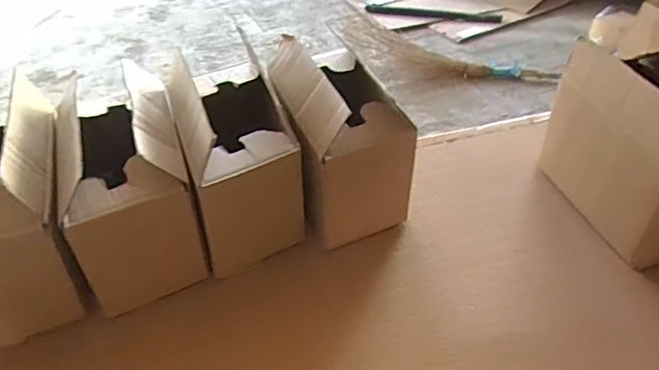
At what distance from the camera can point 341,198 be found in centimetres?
66.7

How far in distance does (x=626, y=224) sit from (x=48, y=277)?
2.308 feet

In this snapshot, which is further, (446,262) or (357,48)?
(357,48)

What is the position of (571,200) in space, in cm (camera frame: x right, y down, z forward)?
(35.6, 2.3, 78.8)

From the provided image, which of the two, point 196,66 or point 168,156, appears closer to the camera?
point 168,156

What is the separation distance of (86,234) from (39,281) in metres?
0.077

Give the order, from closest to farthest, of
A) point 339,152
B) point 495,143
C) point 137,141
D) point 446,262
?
point 137,141
point 339,152
point 446,262
point 495,143

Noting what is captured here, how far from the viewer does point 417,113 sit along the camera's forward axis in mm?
2409

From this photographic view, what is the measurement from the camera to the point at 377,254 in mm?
728

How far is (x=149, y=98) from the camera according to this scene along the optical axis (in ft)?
2.192

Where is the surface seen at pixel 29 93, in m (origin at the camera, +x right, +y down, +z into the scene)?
(-0.359, -0.109, 0.640)

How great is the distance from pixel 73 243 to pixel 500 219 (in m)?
0.559

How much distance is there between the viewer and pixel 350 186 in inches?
26.10

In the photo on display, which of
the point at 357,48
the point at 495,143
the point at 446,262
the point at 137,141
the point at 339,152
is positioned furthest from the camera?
the point at 357,48

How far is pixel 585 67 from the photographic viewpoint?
705mm

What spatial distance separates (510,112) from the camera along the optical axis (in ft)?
8.492

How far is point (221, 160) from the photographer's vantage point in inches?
24.14

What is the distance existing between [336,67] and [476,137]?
11.04 inches

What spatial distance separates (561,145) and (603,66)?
137mm

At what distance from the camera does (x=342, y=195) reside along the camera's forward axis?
2.177 feet

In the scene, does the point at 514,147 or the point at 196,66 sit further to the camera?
the point at 196,66

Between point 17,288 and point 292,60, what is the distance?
416mm

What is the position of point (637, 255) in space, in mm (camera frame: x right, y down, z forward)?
(400, 92, 696)
